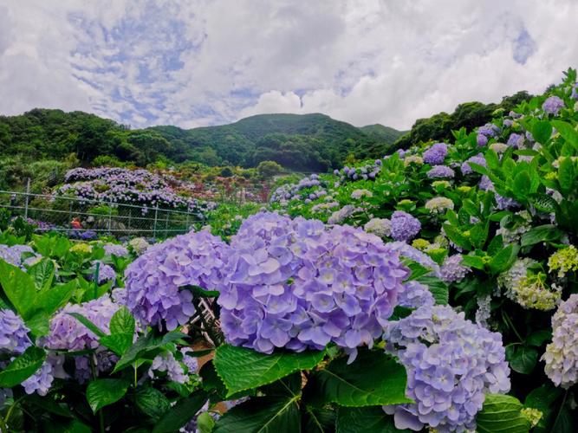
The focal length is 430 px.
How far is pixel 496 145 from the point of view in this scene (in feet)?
10.6

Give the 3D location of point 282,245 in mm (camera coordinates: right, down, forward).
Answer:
(-13, 54, 799)

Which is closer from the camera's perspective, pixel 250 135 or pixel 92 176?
pixel 92 176

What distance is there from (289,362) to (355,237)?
0.84 feet

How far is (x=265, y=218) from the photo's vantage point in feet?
3.22

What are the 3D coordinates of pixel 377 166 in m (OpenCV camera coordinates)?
(1.19, -0.67, 5.78)

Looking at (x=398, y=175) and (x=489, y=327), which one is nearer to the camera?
(x=489, y=327)

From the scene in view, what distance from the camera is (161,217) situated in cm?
1600

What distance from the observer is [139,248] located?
12.9 ft

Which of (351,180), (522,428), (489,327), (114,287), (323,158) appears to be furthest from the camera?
(323,158)

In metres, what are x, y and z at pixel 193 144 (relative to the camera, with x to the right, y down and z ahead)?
(-7.88, -5.98, 35.56)

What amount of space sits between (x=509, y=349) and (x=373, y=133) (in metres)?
39.8

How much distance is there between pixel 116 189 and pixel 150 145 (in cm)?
1552

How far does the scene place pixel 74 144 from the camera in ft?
97.2

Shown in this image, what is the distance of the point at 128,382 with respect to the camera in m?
1.02

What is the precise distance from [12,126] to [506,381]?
36.5 m

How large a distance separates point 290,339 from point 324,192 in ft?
18.9

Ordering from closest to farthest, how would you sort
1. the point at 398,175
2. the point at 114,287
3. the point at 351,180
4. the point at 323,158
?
the point at 114,287 → the point at 398,175 → the point at 351,180 → the point at 323,158

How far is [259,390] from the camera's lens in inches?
36.6

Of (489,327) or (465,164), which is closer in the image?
(489,327)

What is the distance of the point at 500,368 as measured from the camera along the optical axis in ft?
2.79

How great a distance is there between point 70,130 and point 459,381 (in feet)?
117

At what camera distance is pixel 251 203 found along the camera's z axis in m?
13.2
